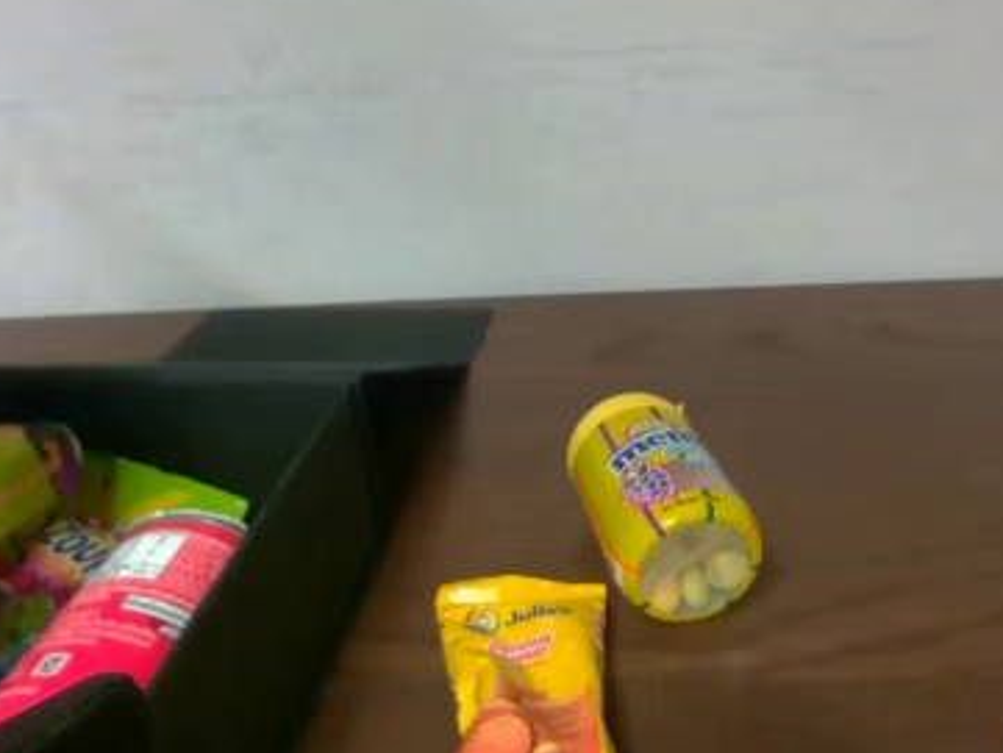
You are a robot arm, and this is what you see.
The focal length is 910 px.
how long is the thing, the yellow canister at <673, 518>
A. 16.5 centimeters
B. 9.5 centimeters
B.
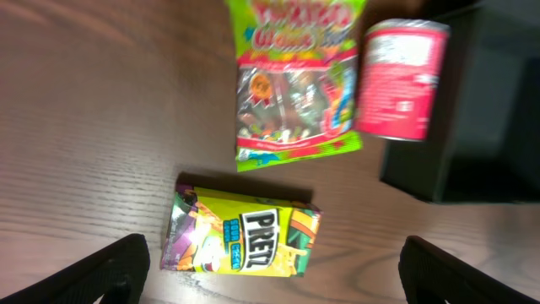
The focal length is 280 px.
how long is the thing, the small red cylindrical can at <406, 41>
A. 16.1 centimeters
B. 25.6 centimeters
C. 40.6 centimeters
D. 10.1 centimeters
D.
